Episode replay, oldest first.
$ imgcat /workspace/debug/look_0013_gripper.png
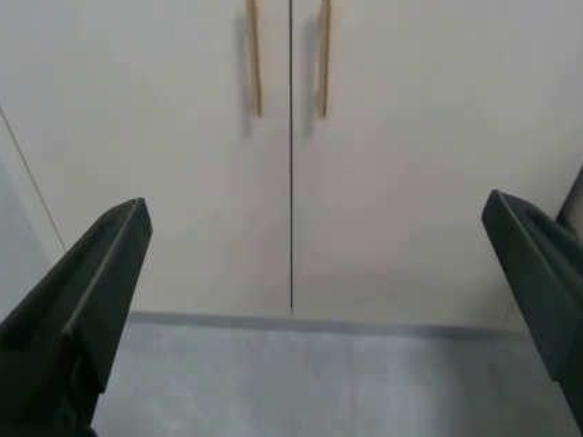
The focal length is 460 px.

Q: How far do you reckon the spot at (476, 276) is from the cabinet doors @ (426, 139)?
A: Approx. 0.295 meters.
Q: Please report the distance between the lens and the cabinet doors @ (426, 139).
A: Approx. 0.605 meters.
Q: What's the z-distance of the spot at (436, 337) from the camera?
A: Approx. 0.966 meters.
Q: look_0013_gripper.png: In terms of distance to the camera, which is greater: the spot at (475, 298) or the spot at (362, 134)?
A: The spot at (475, 298).
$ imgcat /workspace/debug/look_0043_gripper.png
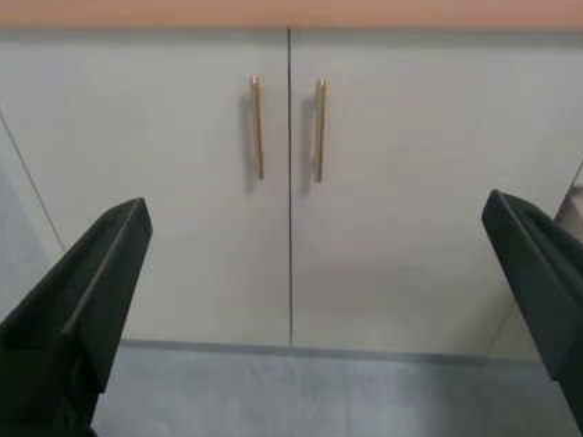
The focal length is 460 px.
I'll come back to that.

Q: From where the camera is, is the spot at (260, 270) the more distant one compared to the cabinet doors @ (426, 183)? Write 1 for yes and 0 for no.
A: 1
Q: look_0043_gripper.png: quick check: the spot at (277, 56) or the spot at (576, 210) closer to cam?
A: The spot at (277, 56).
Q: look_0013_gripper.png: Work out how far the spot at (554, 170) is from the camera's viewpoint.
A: Approx. 0.621 meters.
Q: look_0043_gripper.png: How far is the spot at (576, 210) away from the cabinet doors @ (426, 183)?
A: Approx. 0.222 meters.
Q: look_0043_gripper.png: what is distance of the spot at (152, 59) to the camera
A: Approx. 0.547 meters.
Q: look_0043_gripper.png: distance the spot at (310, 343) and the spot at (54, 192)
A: Approx. 0.561 meters.
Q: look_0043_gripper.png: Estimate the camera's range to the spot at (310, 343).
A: Approx. 0.934 meters.
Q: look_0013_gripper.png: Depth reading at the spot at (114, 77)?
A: Approx. 0.569 meters.
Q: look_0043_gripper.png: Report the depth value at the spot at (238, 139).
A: Approx. 0.617 meters.
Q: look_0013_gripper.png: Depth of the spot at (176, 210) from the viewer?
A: Approx. 0.711 meters.
